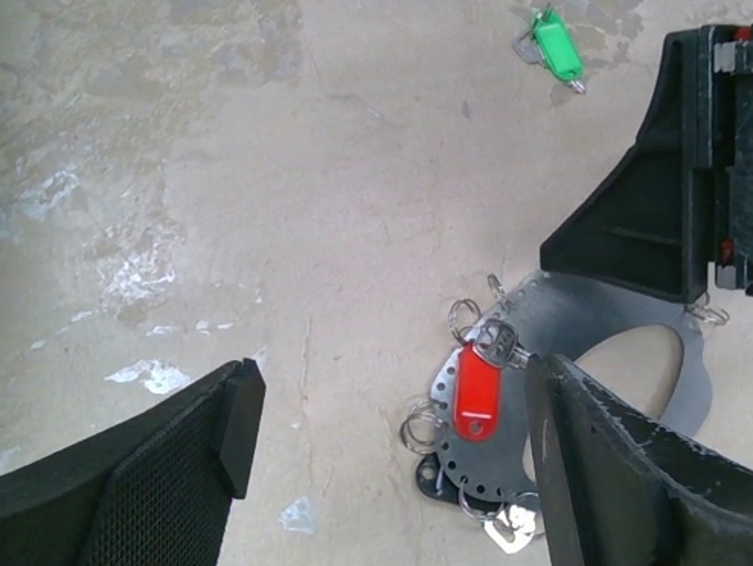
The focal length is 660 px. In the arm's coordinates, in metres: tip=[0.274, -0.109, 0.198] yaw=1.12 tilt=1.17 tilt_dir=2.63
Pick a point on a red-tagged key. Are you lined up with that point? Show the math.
Red-tagged key: pixel (476, 394)
Where the gripper would land if it went straight down: (358, 426)
Offset right in the image ≈ 0.057 m
Offset up in the image ≈ 0.015 m
Image right, in the arm's axes = (cos(yaw), sin(yaw)) = (cos(1.12), sin(1.12)) = (0.436, 0.900)
Image up, in the arm's axes = (-sin(yaw), cos(yaw)) = (-0.900, 0.436)
Move = offset right × image right + offset up × image up = 0.057 × (0.436, 0.900) + 0.015 × (-0.900, 0.436) = (0.011, 0.058) m
Target = tip + move = (0.274, -0.109) + (0.011, 0.058) = (0.285, -0.051) m
Distance to move = √(0.011² + 0.058²) = 0.059 m
Lined up (within 0.02 m)? 0.059 ≥ 0.02, so no
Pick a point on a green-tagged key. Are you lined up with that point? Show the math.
Green-tagged key: pixel (557, 45)
Where the gripper would land if it went straight down: (358, 426)
Offset right in the image ≈ 0.111 m
Offset up in the image ≈ 0.224 m
Image right, in the arm's axes = (cos(yaw), sin(yaw)) = (cos(1.12), sin(1.12)) = (0.436, 0.900)
Image up, in the arm's axes = (-sin(yaw), cos(yaw)) = (-0.900, 0.436)
Move = offset right × image right + offset up × image up = 0.111 × (0.436, 0.900) + 0.224 × (-0.900, 0.436) = (-0.153, 0.198) m
Target = tip + move = (0.274, -0.109) + (-0.153, 0.198) = (0.121, 0.089) m
Distance to move = √((-0.153)² + 0.198²) = 0.250 m
Lined up (within 0.02 m)? 0.250 ≥ 0.02, so no
